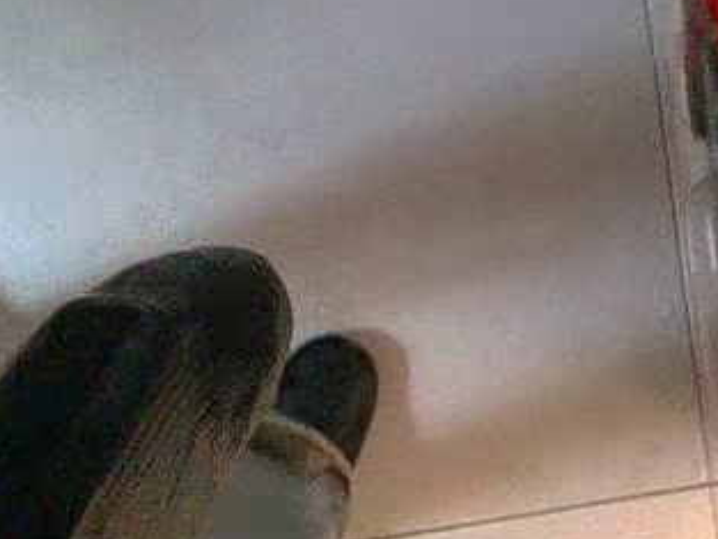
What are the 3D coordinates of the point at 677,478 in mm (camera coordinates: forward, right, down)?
(616, 217, 144)

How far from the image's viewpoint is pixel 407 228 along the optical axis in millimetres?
612

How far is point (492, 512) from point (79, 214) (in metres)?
0.338

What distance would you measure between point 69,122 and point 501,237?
0.942 feet

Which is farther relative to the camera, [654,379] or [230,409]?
[654,379]

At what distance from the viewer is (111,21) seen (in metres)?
0.618

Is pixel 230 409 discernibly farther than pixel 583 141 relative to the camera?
No

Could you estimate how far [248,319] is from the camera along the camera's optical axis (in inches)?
3.71

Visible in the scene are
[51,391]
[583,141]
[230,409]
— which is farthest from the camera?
[583,141]

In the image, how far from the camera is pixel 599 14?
576mm

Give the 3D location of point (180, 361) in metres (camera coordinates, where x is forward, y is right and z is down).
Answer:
(0.078, -0.014, 0.007)

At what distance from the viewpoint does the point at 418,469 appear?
0.639 metres

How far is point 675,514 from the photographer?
2.032 ft

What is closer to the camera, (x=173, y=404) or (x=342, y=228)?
(x=173, y=404)

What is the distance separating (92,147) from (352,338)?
207 millimetres

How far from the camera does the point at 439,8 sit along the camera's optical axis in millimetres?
590

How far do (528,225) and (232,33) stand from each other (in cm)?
22.7

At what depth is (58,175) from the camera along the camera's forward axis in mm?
634

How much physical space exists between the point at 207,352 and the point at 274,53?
0.545 m

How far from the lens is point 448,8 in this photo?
589 millimetres

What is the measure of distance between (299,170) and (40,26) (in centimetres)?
18.8

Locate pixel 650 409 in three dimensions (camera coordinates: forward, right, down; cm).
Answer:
(61.2, 19.7, 9.5)

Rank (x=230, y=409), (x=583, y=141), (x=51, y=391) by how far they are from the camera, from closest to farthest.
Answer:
(x=51, y=391)
(x=230, y=409)
(x=583, y=141)
